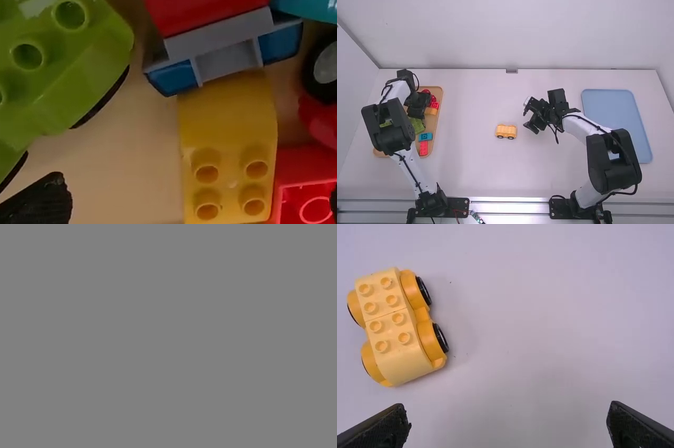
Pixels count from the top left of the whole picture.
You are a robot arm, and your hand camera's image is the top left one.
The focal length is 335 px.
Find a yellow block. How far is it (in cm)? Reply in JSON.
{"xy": [227, 149], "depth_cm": 10.8}
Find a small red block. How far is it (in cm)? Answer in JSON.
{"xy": [306, 201], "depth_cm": 11.9}
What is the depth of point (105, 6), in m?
0.088
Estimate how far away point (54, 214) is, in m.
0.085
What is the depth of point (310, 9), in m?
0.087
